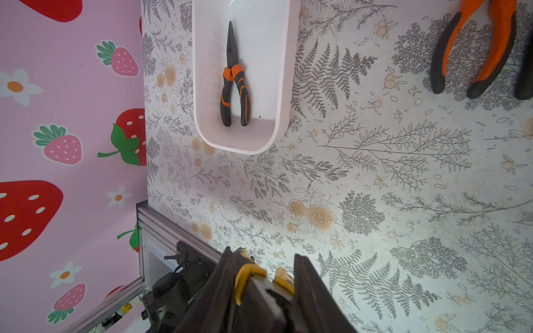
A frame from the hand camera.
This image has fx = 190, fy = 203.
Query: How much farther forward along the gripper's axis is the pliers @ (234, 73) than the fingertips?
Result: 29.2 cm
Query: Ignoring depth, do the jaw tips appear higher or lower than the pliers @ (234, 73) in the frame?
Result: lower
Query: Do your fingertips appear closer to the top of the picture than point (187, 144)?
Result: no
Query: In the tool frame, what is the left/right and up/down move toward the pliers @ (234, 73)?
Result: 5.1 cm left, 7.3 cm up
